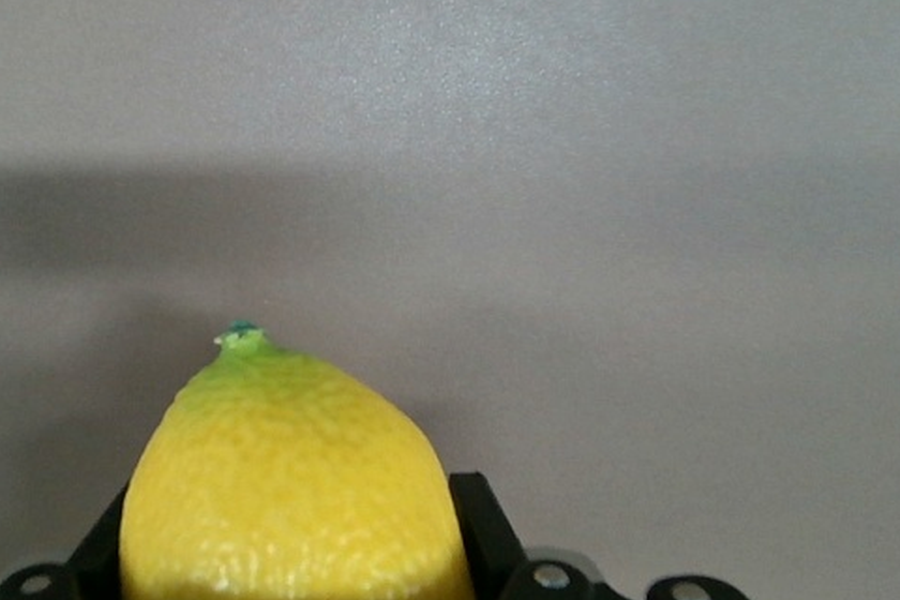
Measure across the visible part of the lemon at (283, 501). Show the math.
Physical size ≈ 5.2 cm
Edge pixels: (124, 501), (450, 501)
Apparent size = 450 - 124 = 326 px
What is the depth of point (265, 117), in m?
0.191
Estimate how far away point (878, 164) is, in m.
0.209
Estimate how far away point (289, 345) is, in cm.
20.0
